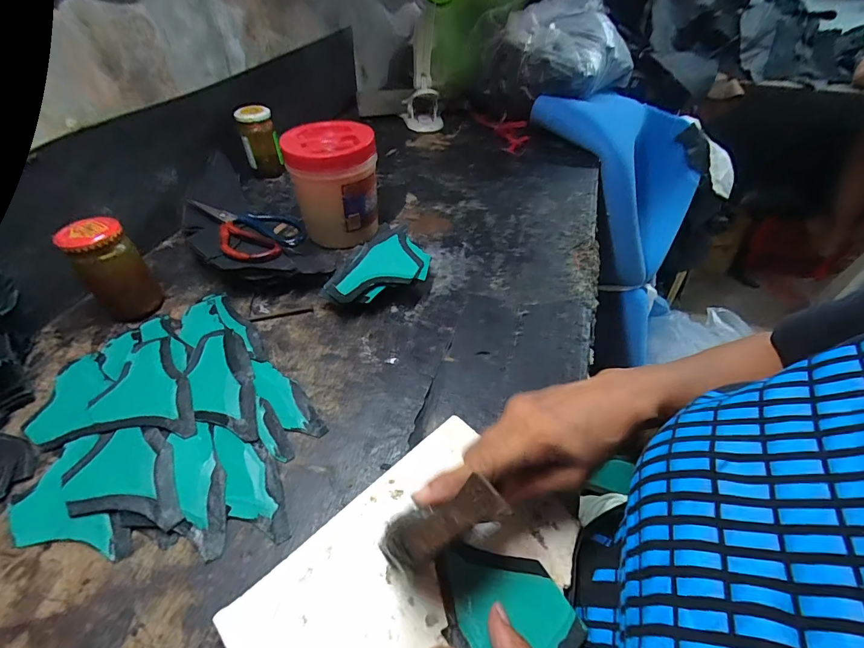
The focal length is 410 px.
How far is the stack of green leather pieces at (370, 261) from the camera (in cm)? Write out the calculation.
Endpoints: (321, 295), (427, 253)
Actual size ≈ 14.6 cm
Size in pixels = √((427 − 321)² + (295 − 253)²) = 114 px
Distance from the camera = focal length × actual size ÷ size in pixels = 410 × 14.6 ÷ 114 = 52.5 cm
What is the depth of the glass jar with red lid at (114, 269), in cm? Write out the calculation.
Endpoints: (77, 220), (149, 316)
Actual size ≈ 13.7 cm
Size in pixels = √((149 − 77)² + (316 − 220)²) = 120 px
Distance from the camera = focal length × actual size ÷ size in pixels = 410 × 13.7 ÷ 120 = 46.8 cm
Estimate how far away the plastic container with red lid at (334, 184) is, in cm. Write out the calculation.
Endpoints: (332, 120), (332, 249)
Actual size ≈ 18.2 cm
Size in pixels = 249 − 120 = 129 px
Distance from the camera = focal length × actual size ÷ size in pixels = 410 × 18.2 ÷ 129 = 57.8 cm
